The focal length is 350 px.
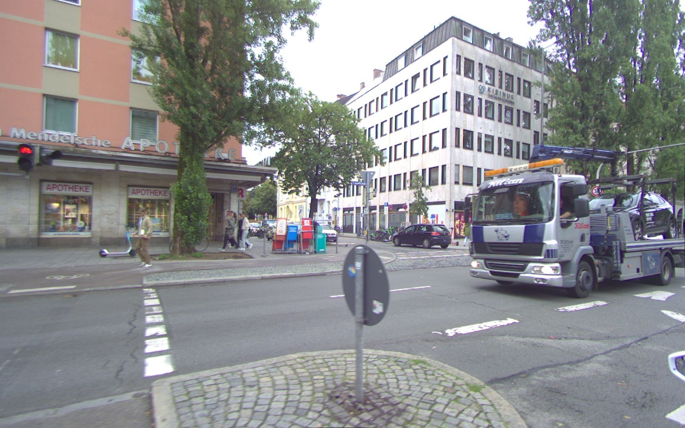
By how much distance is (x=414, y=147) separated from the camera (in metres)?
38.4

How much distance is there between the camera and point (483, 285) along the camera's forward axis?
8459 mm

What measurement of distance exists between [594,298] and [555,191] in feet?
9.09

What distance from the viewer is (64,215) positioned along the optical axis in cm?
1875

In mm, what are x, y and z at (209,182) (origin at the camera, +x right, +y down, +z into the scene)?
(-7329, -1803, 19015)

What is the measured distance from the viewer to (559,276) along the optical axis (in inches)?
285

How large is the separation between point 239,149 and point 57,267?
11.1m

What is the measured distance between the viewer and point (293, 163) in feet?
70.1

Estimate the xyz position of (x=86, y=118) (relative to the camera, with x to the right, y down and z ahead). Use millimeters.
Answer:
(-11964, -4369, 16256)

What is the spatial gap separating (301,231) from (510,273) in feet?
33.5

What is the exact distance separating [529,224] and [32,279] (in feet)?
38.1

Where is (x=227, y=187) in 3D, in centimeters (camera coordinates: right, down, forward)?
(-653, -153, 1940)

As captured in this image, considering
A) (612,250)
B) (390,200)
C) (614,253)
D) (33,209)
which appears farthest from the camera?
(390,200)

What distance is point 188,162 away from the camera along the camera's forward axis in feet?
43.7

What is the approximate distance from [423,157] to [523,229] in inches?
1131

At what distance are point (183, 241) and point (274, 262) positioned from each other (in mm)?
3975

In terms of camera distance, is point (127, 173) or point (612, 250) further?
point (127, 173)

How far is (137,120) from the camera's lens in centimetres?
1781

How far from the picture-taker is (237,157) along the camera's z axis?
18654mm

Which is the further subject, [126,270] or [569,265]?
[126,270]

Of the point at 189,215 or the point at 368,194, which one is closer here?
the point at 189,215

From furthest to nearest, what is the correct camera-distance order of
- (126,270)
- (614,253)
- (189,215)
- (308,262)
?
1. (189,215)
2. (308,262)
3. (126,270)
4. (614,253)

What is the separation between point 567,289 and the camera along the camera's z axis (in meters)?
7.96
